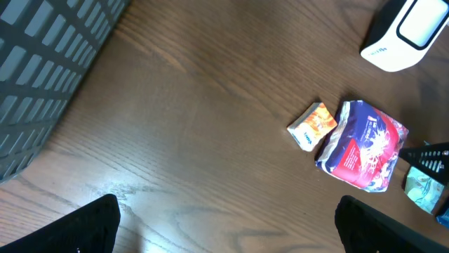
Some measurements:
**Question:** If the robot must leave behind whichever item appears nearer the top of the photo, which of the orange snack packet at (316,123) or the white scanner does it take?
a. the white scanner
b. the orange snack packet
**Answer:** b. the orange snack packet

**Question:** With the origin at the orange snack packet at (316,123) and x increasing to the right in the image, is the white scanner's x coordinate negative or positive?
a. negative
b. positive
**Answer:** b. positive

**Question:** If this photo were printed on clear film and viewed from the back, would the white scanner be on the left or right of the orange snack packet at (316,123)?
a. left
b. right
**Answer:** a. left

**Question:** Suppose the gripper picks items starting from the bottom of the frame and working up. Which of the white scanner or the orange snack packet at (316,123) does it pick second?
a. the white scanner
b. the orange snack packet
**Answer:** a. the white scanner

